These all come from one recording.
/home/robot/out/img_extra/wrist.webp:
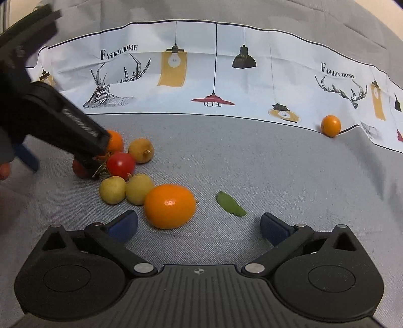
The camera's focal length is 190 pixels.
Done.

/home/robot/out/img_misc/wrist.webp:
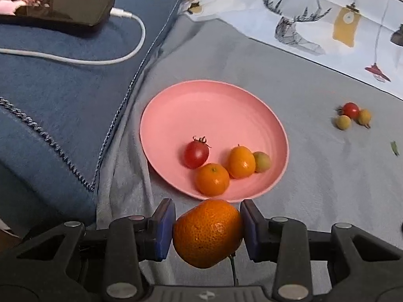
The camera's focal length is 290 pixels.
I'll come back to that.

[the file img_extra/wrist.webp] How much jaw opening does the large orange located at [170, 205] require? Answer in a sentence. The width of the large orange located at [170, 205] is 1.6in.
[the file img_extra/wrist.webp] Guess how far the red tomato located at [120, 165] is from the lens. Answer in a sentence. Relative to the camera, the red tomato located at [120, 165] sits at a depth of 6.8in.
